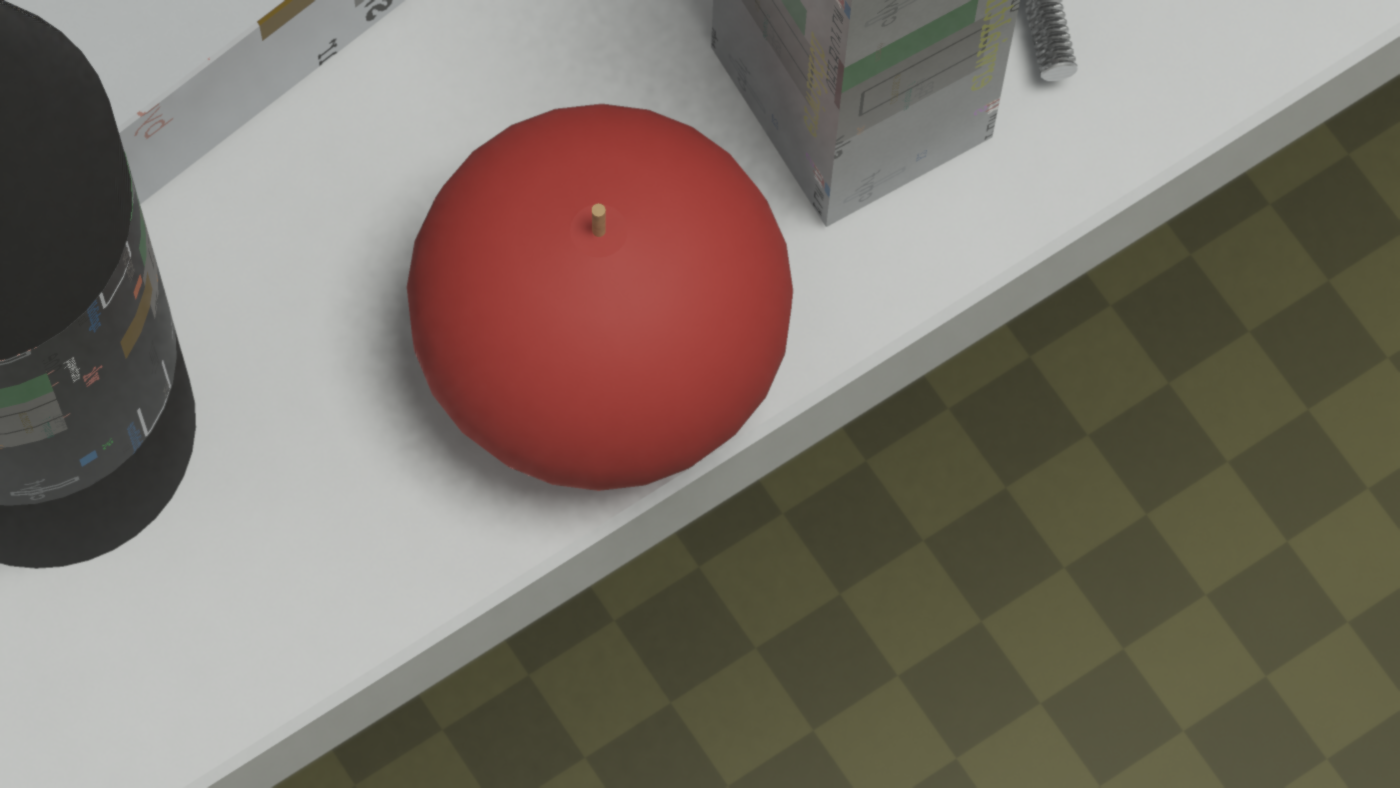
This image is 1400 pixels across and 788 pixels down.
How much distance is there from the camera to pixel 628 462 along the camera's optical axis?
804mm

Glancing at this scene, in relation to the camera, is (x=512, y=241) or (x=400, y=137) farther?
(x=400, y=137)

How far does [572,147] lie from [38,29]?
127mm

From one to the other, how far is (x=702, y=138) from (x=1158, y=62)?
11.5cm

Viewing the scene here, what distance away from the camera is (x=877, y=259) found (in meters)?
0.862

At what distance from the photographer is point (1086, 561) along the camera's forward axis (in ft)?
4.859

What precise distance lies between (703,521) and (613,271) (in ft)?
2.296

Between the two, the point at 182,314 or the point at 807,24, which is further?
the point at 182,314

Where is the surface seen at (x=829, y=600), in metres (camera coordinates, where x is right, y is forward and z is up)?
(0.045, 1.475, -0.072)

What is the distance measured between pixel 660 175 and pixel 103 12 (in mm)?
122

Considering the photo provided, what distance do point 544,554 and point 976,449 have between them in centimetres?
66.7

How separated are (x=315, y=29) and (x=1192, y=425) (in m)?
0.693

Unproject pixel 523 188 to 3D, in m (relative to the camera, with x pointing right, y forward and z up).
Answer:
(-0.033, 0.795, 0.038)

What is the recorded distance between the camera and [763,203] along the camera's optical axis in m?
0.813

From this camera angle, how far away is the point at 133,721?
827mm

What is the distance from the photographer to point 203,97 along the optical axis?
844 mm

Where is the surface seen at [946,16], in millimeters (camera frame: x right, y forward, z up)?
(46, 795, 71)

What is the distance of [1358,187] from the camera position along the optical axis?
5.021 feet

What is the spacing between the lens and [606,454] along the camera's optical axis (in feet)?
2.626

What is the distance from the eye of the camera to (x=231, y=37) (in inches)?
32.87
